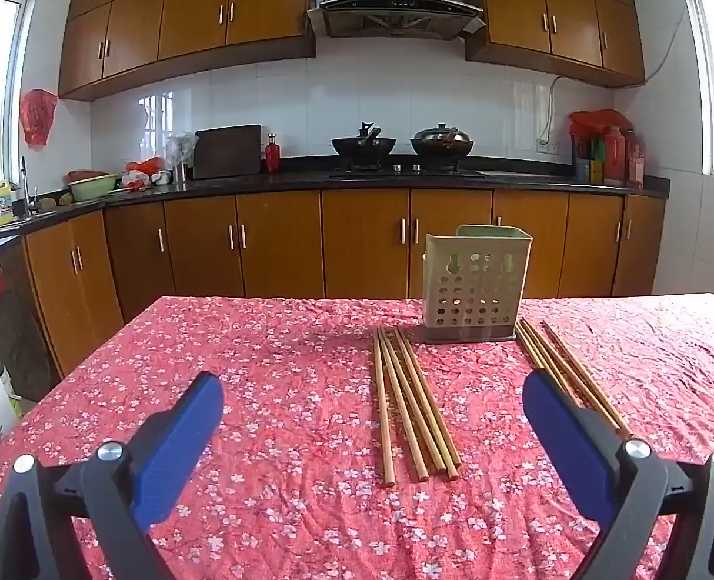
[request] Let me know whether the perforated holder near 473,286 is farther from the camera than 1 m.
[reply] No
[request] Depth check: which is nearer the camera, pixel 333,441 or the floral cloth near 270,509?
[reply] The floral cloth near 270,509
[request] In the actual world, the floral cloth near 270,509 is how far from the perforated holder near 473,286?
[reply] 0.34 m
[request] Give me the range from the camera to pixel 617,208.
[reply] 1.50 m
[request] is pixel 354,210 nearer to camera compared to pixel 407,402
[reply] No
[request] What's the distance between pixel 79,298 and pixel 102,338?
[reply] 0.26 m
